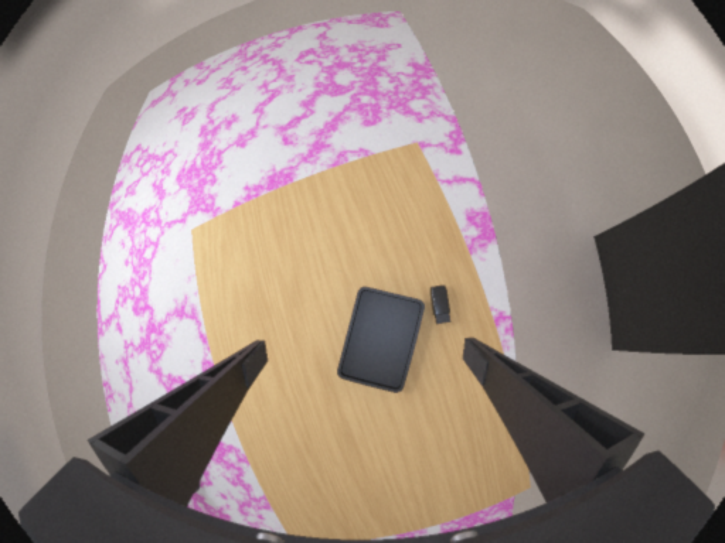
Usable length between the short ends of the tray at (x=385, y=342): 111 mm
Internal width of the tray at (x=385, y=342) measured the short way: 76 mm
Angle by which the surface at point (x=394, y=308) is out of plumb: 90 deg
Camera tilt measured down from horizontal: 78 deg
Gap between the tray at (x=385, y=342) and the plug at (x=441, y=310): 11 mm
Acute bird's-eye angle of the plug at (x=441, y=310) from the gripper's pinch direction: 84 deg
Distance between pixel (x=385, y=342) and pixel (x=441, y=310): 79 mm
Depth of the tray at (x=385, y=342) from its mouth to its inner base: 13 mm
